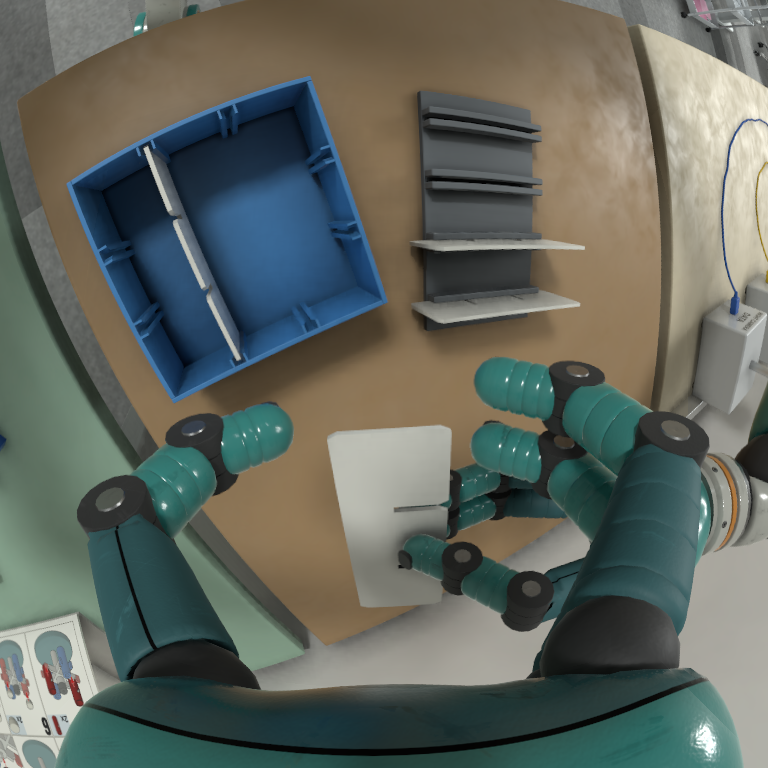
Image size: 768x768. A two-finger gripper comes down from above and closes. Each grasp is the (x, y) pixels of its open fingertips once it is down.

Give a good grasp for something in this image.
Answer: [[482, 103], [483, 148]]

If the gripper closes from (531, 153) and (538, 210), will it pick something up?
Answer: No

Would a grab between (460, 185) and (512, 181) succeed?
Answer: No

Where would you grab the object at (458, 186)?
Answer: [[484, 159], [485, 206]]

